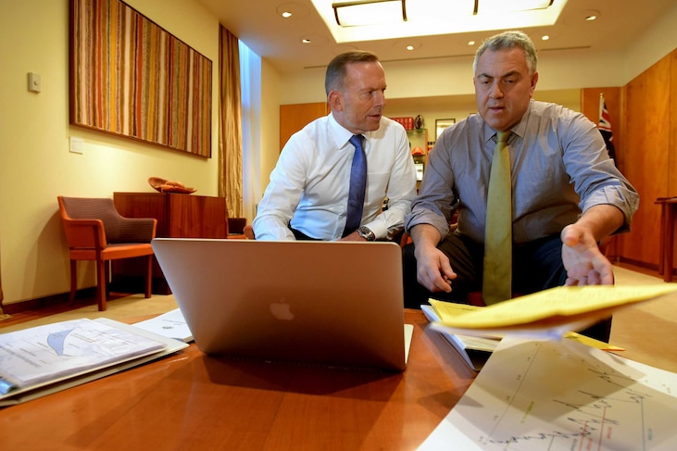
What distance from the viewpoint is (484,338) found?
65cm

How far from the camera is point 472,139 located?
144 centimetres

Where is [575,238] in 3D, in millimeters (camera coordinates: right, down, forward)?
(402, 22, 676)

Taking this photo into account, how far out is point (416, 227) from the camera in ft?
4.27

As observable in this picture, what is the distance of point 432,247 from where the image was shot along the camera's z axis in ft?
3.61

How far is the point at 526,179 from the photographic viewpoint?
1.35 m

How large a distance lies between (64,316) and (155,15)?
8.35 feet

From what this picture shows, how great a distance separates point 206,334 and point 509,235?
1019 millimetres

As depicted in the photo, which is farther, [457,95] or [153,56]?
[457,95]

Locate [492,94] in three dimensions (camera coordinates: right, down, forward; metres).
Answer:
(0.50, -0.42, 1.31)

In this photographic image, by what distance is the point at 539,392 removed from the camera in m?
0.45

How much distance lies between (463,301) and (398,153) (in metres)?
0.75

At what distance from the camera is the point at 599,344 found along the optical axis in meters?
0.64

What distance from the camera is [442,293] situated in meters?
1.23

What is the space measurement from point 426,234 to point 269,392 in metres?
0.85

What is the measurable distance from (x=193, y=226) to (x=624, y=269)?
4.48 metres

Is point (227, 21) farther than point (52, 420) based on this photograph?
Yes

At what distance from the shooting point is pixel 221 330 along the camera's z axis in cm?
58

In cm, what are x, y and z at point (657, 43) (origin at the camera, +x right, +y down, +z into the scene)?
(341, -194, 429)

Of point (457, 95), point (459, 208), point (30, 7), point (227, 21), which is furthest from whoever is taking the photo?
point (457, 95)

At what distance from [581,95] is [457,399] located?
228 inches

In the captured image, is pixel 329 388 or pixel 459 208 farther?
pixel 459 208

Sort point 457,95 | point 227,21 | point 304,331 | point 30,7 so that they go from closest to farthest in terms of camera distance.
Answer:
point 304,331 < point 30,7 < point 227,21 < point 457,95
